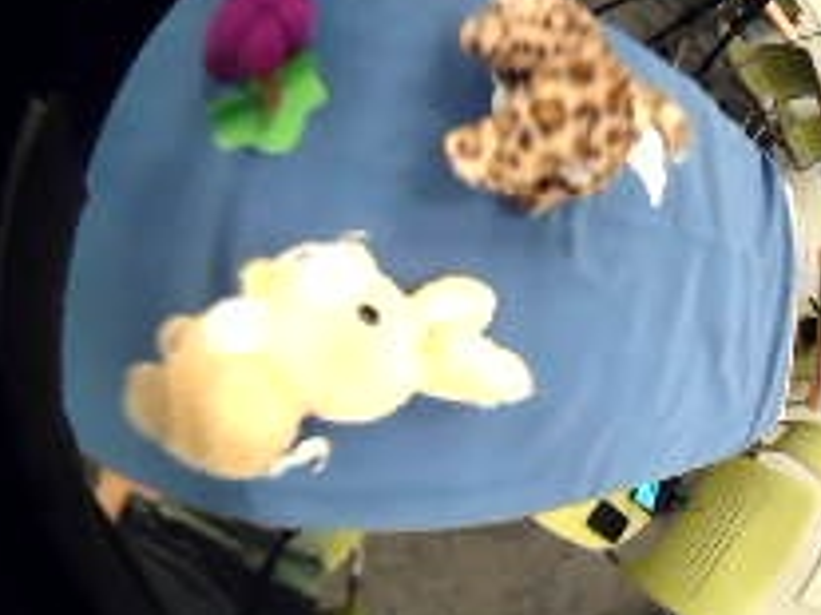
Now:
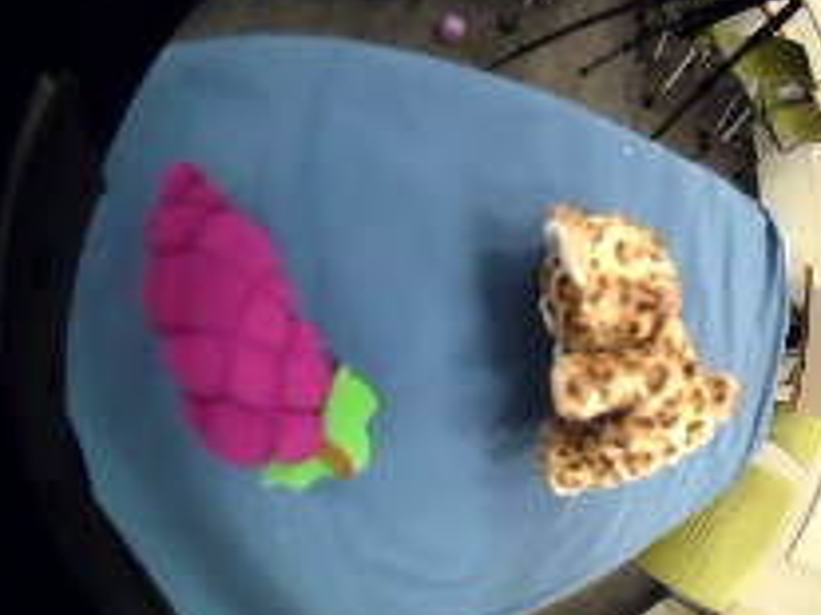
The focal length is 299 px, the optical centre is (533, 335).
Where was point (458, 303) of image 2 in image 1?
[418, 63]
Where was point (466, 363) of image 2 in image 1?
[412, 100]
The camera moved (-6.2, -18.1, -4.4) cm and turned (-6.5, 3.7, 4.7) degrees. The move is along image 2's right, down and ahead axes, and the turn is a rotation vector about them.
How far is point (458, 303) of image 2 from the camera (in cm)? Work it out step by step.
In image 1: (418, 63)
Lens distortion: too large to triangulate
Estimated depth ~ 16.8 cm
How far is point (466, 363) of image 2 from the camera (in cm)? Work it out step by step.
In image 1: (412, 100)
Lens distortion: too large to triangulate
Estimated depth ~ 17.5 cm
